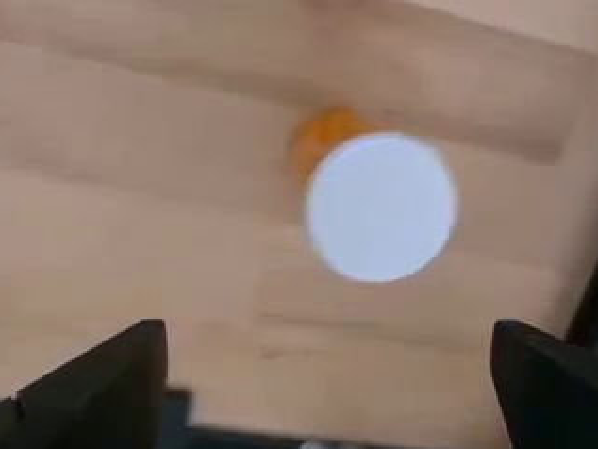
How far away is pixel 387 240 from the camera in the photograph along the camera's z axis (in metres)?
0.182

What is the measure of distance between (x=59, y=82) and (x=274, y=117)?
3.05 inches

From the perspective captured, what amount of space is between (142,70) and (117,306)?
95mm

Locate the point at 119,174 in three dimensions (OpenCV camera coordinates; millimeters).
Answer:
(-67, -19, 230)

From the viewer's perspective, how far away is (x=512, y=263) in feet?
0.878

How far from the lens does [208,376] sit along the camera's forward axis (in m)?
0.267

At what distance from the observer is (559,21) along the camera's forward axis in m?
0.233

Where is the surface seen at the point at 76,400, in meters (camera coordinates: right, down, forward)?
(-0.027, 0.021, 0.072)

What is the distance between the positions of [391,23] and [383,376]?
5.98 inches

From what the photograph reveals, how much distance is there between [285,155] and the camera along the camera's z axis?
0.236 meters

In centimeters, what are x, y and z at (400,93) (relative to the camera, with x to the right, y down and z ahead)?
(3.8, -4.9, 23.4)

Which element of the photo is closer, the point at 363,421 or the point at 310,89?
the point at 310,89

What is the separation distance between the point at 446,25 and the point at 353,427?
18.1 centimetres

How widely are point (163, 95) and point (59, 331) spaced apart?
0.107 meters

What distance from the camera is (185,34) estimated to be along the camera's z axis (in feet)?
0.706

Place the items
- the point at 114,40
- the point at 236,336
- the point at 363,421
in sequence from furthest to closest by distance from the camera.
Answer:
the point at 363,421 → the point at 236,336 → the point at 114,40

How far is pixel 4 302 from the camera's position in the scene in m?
0.241

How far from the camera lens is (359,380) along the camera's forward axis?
0.279 metres

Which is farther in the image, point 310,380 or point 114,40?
point 310,380

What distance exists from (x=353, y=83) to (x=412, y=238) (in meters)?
0.074

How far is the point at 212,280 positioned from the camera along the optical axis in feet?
0.822

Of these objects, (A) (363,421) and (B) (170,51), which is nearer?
(B) (170,51)

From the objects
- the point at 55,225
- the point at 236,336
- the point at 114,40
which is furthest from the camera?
the point at 236,336
